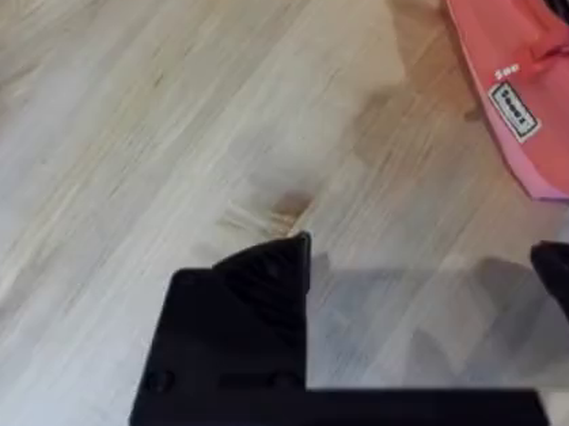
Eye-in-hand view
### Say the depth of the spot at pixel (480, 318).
30.0 centimetres

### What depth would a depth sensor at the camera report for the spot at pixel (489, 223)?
31.1 centimetres

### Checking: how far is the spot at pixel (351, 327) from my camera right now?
31.1 centimetres

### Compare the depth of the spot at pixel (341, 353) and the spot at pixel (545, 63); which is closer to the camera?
the spot at pixel (545, 63)

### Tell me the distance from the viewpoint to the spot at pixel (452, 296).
30.5 centimetres

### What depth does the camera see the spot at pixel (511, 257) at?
30.5 centimetres

